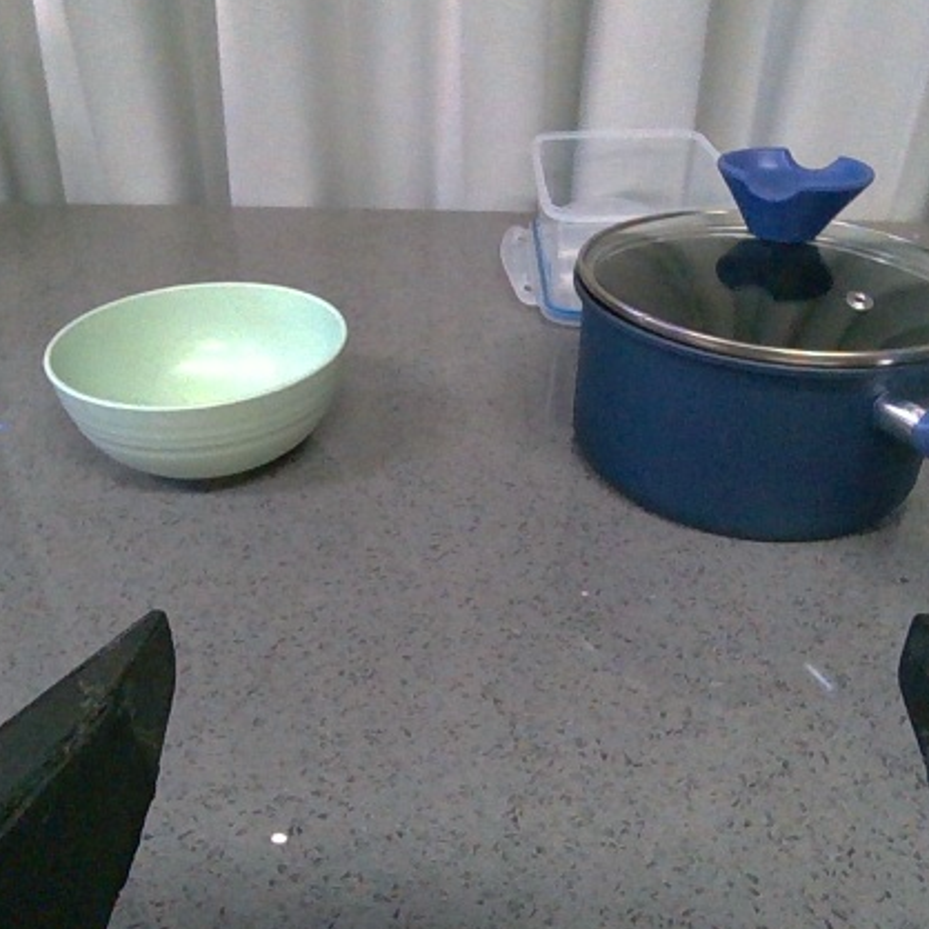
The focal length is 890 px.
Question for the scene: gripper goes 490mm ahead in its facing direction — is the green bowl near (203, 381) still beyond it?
No.

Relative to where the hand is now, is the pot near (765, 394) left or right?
Right.

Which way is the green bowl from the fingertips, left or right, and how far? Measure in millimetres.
Left: 137mm.

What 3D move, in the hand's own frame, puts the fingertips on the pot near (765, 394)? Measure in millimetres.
Right: 109mm / down: 80mm / forward: 215mm.

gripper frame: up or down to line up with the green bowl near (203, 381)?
Down.

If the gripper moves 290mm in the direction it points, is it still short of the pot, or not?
No.

